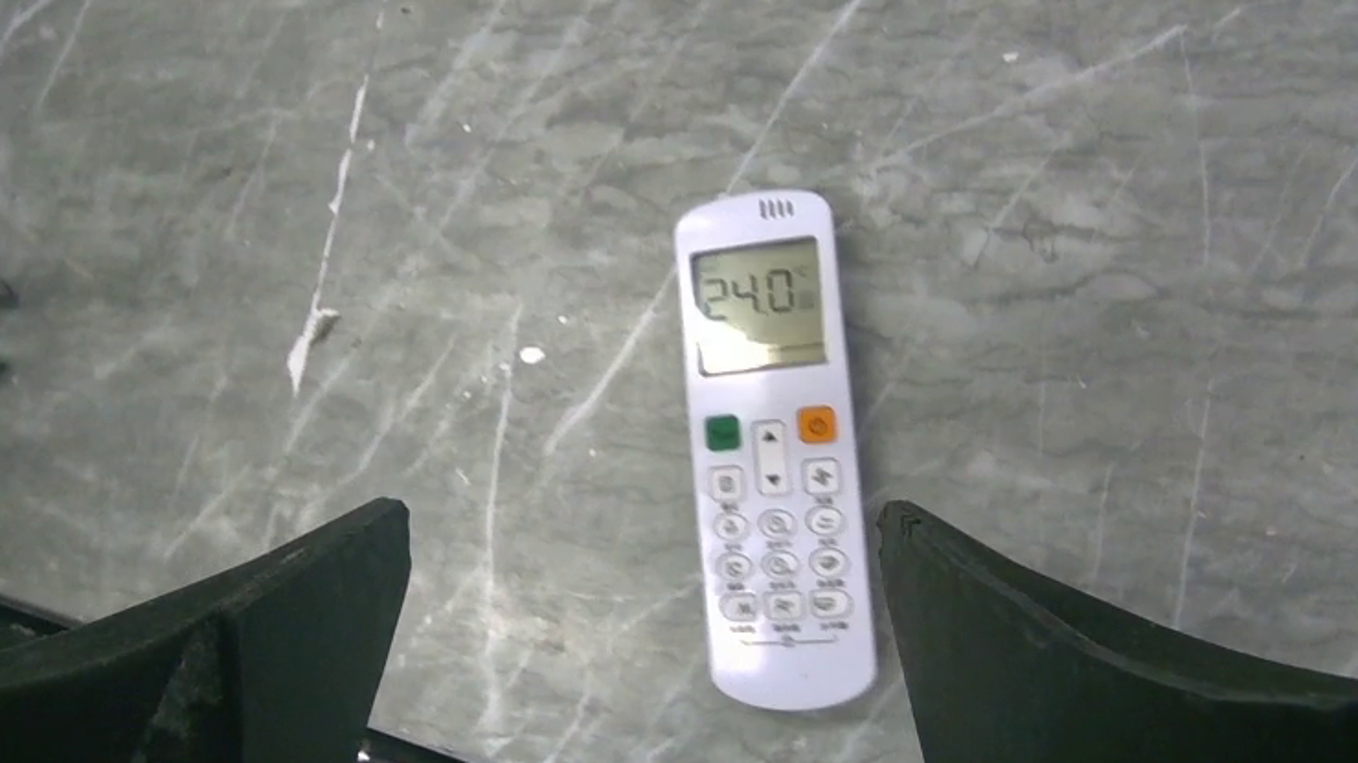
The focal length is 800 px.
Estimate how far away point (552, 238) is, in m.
0.26
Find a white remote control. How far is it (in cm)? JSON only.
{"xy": [772, 432], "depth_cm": 22.2}
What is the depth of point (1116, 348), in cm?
22.6
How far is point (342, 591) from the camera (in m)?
0.12
